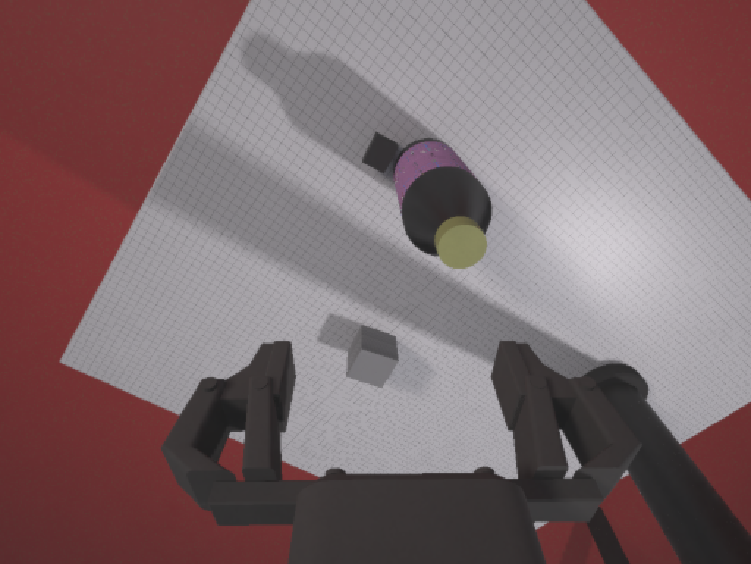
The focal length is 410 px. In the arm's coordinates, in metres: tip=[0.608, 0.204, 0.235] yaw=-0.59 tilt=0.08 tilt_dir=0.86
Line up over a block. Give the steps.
Block: at (380, 153)
Spot straight below the gripper: (375, 165)
Error right in the picture ≈ 0.005 m
Error up in the picture ≈ 0.011 m
Picture right, in the arm's axes = (cos(yaw), sin(yaw)) = (cos(-0.59), sin(-0.59)) = (0.831, -0.556)
Picture up, in the arm's axes = (-sin(yaw), cos(yaw)) = (0.556, 0.831)
Move = error right × picture right + error up × picture up = 0.005 × (0.831, -0.556) + 0.011 × (0.556, 0.831) = (0.010, 0.006) m
Target = tip + move = (0.608, 0.204) + (0.010, 0.006) = (0.618, 0.210) m
Length of the move = √(0.010² + 0.006²) = 0.012 m
Lined up to begin with (within 0.02 m)? 0.012 < 0.02, so yes
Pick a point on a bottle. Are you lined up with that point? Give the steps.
Bottle: at (442, 203)
Spot straight below the gripper: (375, 165)
Error right in the picture ≈ 0.040 m
Error up in the picture ≈ 0.006 m (as if seen from straight overhead; perspective puts the point's pixel below the landing spot)
Picture right, in the arm's axes = (cos(yaw), sin(yaw)) = (cos(-0.59), sin(-0.59)) = (0.831, -0.556)
Picture up, in the arm's axes = (-sin(yaw), cos(yaw)) = (0.556, 0.831)
Move = error right × picture right + error up × picture up = 0.040 × (0.831, -0.556) + 0.006 × (0.556, 0.831) = (0.037, -0.017) m
Target = tip + move = (0.608, 0.204) + (0.037, -0.017) = (0.645, 0.187) m
Length of the move = √(0.037² + (-0.017)²) = 0.041 m
Lined up (within 0.02 m)? 0.041 ≥ 0.02, so no
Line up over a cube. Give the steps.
Cube: at (371, 357)
Spot straight below the gripper: (375, 165)
Error right in the picture ≈ -0.002 m
Error up in the picture ≈ -0.201 m
Picture right, in the arm's axes = (cos(yaw), sin(yaw)) = (cos(-0.59), sin(-0.59)) = (0.831, -0.556)
Picture up, in the arm's axes = (-sin(yaw), cos(yaw)) = (0.556, 0.831)
Move = error right × picture right + error up × picture up = -0.002 × (0.831, -0.556) + (-0.201) × (0.556, 0.831) = (-0.113, -0.166) m
Target = tip + move = (0.608, 0.204) + (-0.113, -0.166) = (0.495, 0.038) m
Length of the move = √((-0.113)² + (-0.166)²) = 0.201 m
Lined up to begin with (within 0.02 m)? 0.201 ≥ 0.02, so no
